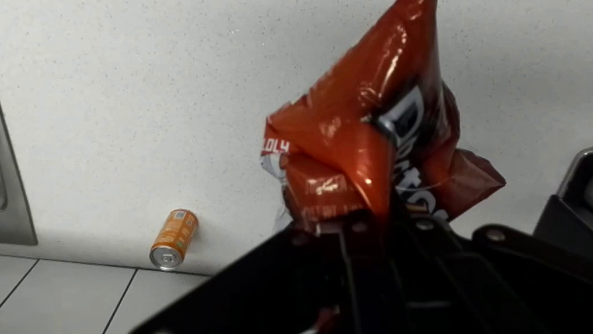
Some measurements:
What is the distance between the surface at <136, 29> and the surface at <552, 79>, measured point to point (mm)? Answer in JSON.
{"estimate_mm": 600}

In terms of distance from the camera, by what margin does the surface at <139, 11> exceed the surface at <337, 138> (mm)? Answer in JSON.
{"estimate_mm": 450}

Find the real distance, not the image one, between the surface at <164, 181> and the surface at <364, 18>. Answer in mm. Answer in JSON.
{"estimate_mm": 425}

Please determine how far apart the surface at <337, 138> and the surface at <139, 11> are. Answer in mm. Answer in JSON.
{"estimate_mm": 550}

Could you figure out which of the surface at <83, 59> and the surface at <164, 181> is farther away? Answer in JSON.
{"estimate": "surface at <164, 181>"}

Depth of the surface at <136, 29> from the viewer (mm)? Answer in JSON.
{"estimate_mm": 616}

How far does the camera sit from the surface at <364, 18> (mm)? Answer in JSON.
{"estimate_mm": 591}

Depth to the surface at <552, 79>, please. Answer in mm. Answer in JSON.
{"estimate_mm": 615}

